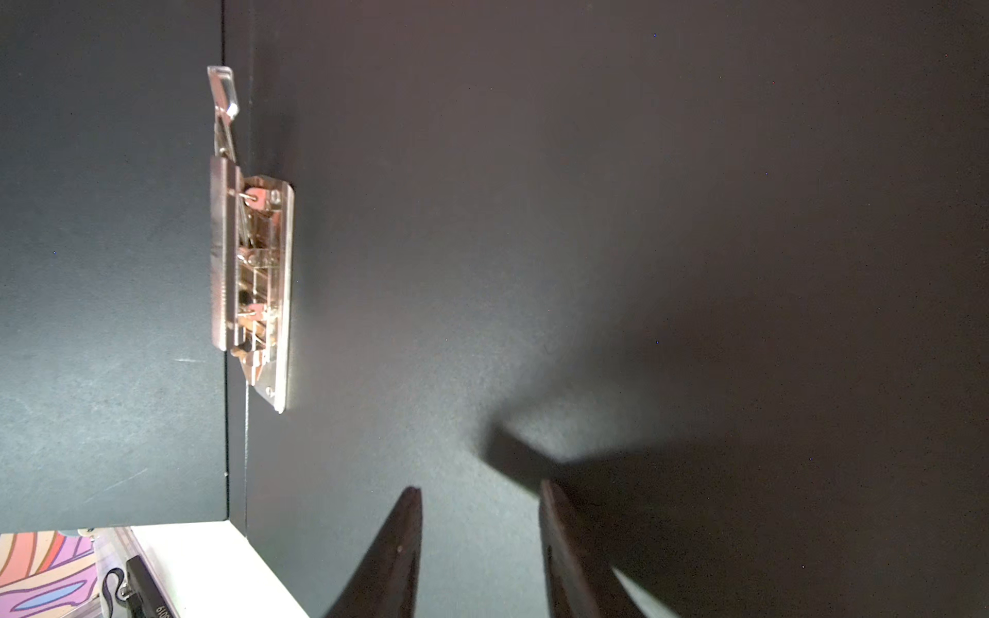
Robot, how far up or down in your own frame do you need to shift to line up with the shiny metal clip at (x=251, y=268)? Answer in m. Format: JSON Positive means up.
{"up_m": 0.037}
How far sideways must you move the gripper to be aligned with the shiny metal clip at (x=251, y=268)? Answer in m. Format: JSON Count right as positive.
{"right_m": -0.091}
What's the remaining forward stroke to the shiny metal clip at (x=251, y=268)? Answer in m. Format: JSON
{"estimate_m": 0.073}
